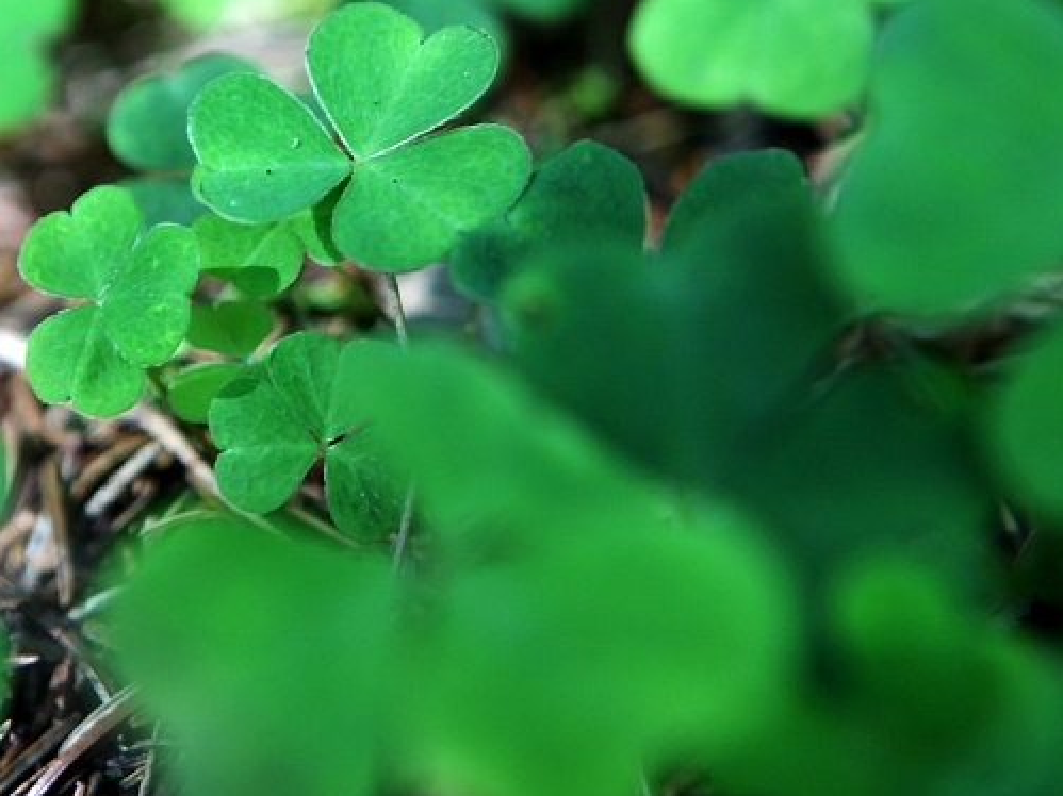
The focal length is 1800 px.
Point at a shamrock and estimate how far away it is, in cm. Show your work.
Location: (365, 141)
Endpoints: (194, 141), (518, 137)
Apparent size = √((518 - 194)² + (141 - 137)²) = 324 px
True size ≈ 3.0 cm
Distance from the camera = focal length · true size / apparent size = 1800 · 3.0 / 324 = 16.7 cm
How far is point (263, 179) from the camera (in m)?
0.165
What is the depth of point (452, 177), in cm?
16.2
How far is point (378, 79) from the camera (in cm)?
16.9
